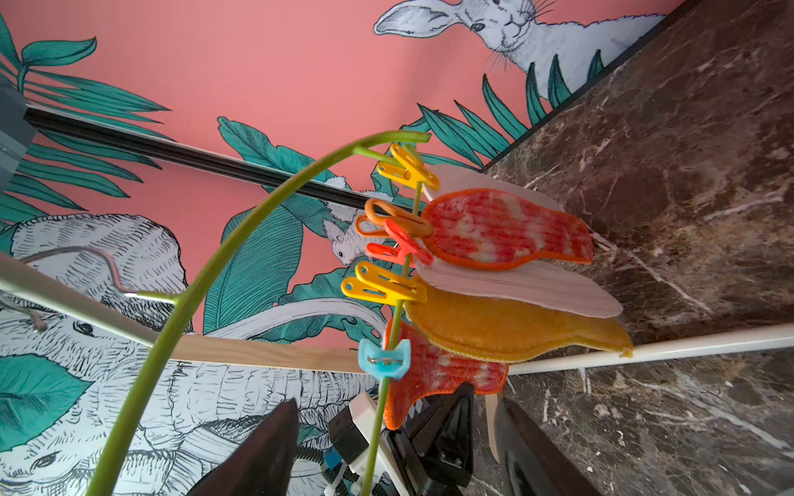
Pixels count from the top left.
Report the depth value at the white bar near (721,339). Answer in cm. 20.4
Relative to the gripper, is the white bar near (721,339) on the left? Yes or no? no
